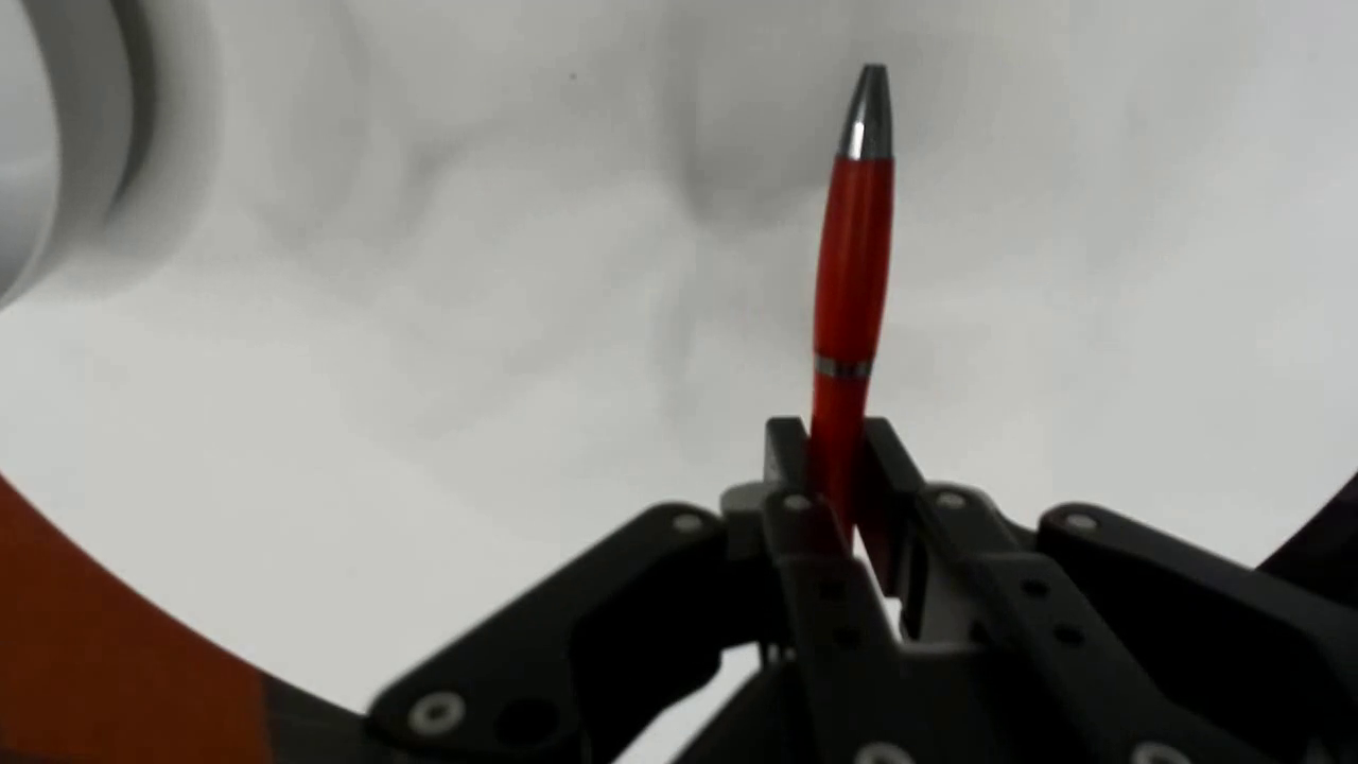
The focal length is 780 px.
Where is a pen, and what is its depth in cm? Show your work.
Position in the image: (854, 254)
Edge pixels: (815, 296), (885, 302)
Size in the image = √((885 - 815)² + (302 - 296)²) = 70 px
Actual size ≈ 1.3 cm
Distance from the camera = focal length · actual size / size in the image = 780 · 1.3 / 70 = 14.5 cm
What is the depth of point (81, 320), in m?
0.31
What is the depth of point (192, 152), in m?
0.27
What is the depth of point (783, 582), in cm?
9.9
